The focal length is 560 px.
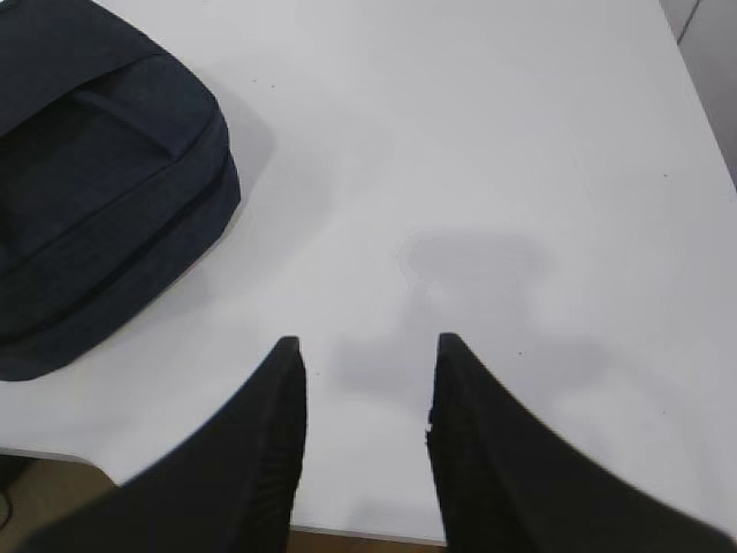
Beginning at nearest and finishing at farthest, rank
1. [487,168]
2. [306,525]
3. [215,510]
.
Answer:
[215,510], [306,525], [487,168]

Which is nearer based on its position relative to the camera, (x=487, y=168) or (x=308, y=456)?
(x=308, y=456)

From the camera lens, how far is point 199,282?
425 mm

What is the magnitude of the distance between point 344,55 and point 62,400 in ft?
1.334

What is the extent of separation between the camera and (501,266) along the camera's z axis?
440 millimetres

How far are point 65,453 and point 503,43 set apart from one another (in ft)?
1.775

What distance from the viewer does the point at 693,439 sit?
36.9cm

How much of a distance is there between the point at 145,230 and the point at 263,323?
0.103 meters

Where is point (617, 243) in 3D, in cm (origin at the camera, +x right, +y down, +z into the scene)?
(19.8, -1.0, 45.6)

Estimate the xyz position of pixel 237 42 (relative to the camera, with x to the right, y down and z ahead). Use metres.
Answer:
(-0.139, -0.222, 0.592)

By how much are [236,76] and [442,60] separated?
0.210 meters

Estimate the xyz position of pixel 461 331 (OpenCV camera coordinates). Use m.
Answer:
(0.065, 0.054, 0.407)

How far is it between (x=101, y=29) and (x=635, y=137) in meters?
0.453

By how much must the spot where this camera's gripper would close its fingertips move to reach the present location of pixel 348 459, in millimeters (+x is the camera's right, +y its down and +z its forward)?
(-13, 102, 234)

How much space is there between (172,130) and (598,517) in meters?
0.351

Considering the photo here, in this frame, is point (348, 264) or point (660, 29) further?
point (660, 29)

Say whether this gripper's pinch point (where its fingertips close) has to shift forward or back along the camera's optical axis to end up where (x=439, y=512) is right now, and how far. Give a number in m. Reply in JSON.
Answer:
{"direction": "forward", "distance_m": 0.218}

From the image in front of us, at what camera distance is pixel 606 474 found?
0.238 ft

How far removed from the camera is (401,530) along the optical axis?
0.333 m

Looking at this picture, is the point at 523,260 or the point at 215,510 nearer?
the point at 215,510

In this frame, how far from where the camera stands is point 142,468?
35.1cm

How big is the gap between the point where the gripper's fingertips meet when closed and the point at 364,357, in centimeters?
27.6

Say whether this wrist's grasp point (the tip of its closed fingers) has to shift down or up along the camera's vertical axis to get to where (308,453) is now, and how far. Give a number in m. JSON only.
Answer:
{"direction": "down", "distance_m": 0.099}

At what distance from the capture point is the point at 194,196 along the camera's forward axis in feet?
1.257

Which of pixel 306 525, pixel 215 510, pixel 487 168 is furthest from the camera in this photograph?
pixel 487 168

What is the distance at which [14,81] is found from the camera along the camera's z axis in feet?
1.173

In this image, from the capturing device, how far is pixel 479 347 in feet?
1.314
